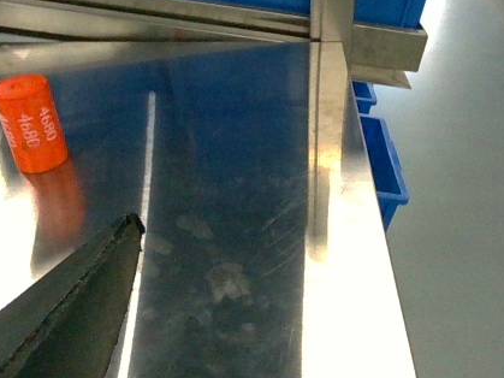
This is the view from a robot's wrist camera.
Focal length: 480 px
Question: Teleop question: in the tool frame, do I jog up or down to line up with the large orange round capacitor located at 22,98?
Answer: down

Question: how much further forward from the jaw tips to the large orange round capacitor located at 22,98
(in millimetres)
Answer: 295 mm

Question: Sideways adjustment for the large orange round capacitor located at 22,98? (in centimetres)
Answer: 24.5 cm left

